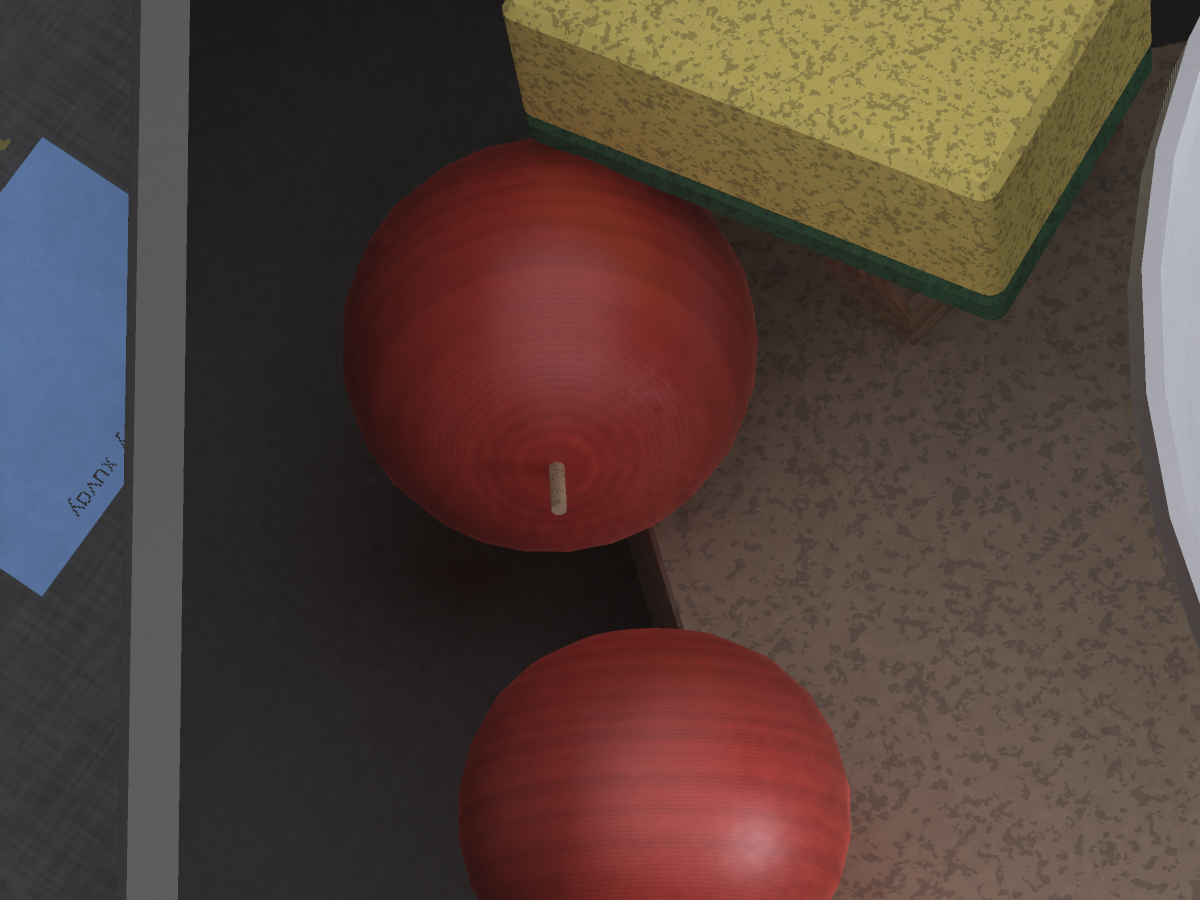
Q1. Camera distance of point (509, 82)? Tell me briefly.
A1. The distance from the camera to point (509, 82) is 35 inches.

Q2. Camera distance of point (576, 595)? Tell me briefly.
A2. The distance from the camera to point (576, 595) is 34 inches.

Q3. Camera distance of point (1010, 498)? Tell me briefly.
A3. The distance from the camera to point (1010, 498) is 32 inches.

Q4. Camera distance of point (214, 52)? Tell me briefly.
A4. The distance from the camera to point (214, 52) is 35 inches.

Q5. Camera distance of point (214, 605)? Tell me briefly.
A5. The distance from the camera to point (214, 605) is 34 inches.

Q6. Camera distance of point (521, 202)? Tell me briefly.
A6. The distance from the camera to point (521, 202) is 30 inches.

